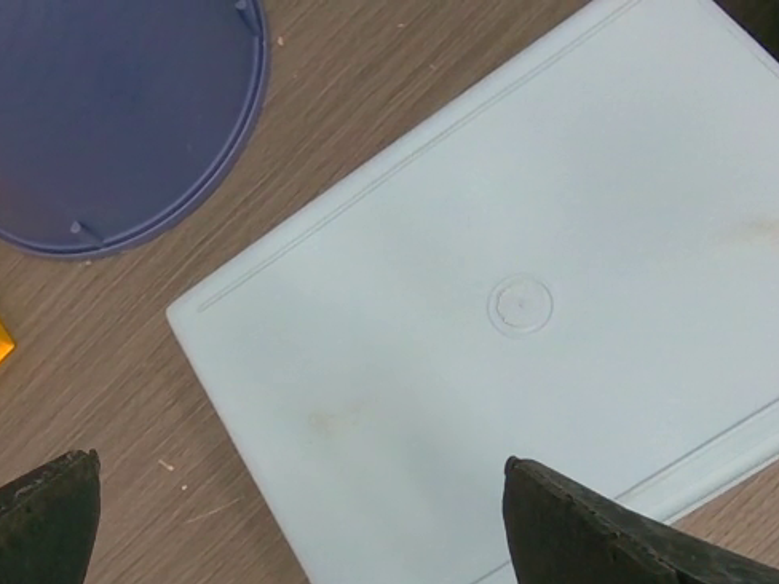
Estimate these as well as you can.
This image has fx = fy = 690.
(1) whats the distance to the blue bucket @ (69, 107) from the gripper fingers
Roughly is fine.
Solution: Something like 10 inches.
